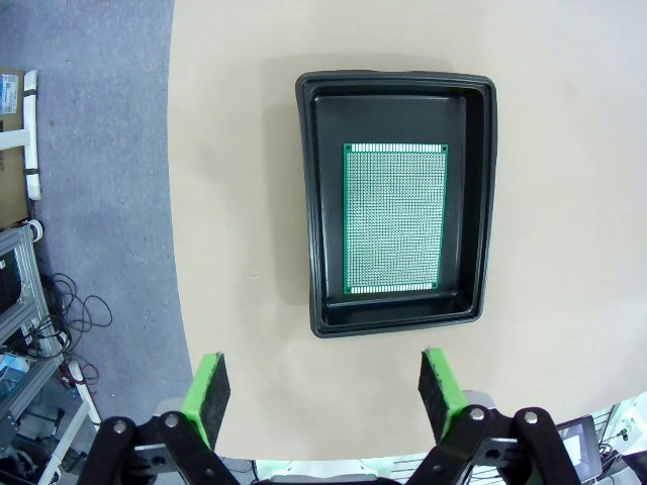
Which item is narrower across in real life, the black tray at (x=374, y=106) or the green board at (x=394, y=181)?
green board

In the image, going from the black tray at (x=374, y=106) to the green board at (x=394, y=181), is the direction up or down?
down

